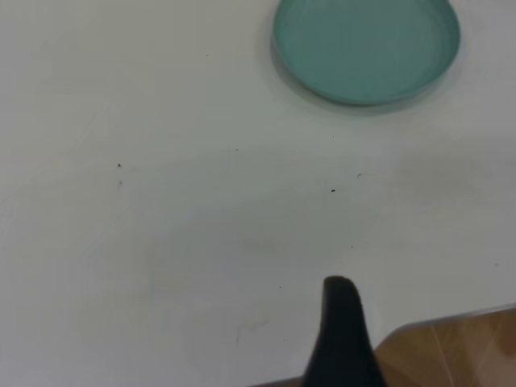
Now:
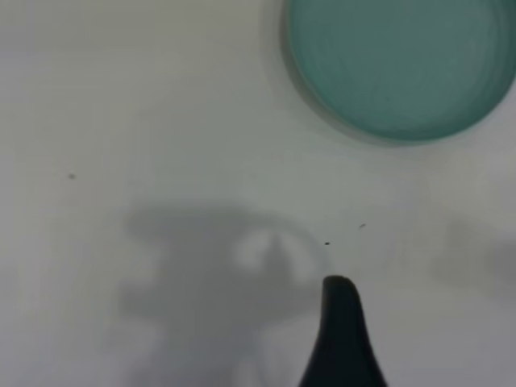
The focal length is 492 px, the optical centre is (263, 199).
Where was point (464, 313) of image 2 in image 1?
[475, 231]
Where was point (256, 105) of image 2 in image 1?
[261, 99]
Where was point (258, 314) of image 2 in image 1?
[283, 252]
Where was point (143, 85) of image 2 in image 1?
[172, 98]
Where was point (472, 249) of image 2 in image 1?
[466, 178]
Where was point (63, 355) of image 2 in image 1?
[113, 304]
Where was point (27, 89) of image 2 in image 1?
[86, 111]
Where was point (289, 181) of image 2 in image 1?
[295, 147]
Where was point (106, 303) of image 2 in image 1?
[149, 257]
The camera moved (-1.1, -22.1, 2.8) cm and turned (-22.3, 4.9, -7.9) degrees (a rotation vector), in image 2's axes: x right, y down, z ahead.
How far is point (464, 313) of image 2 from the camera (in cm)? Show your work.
In image 1: (475, 231)
Lens distortion: small
Corrected for the turn = (475, 231) rotated by (22.3, -4.9, 7.9) degrees = (441, 64)
Shift in y = 64 − 313 = -249 px
Pixels from centre = 64 − 199 = -135 px
Depth = (focal length × move down − pixels from centre × move ahead) ÷ shift = (492 × (-22.1) − (-135) × 2.8) ÷ (-249) = (-10873.2 − (-378)) ÷ (-249) = -10495.2 ÷ (-249) = 42.1 cm
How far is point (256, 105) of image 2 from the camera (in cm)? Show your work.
In image 1: (261, 99)
Lens distortion: small
Corrected for the turn = (261, 99) rotated by (22.3, -4.9, 7.9) degrees = (246, -133)
Shift in y = -133 − 105 = -238 px
Pixels from centre = -133 − 199 = -332 px
Depth = (focal length × move down − pixels from centre × move ahead) ÷ shift = (492 × (-22.1) − (-332) × 2.8) ÷ (-238) = (-10873.2 − (-929.6)) ÷ (-238) = -9943.6 ÷ (-238) = 41.8 cm
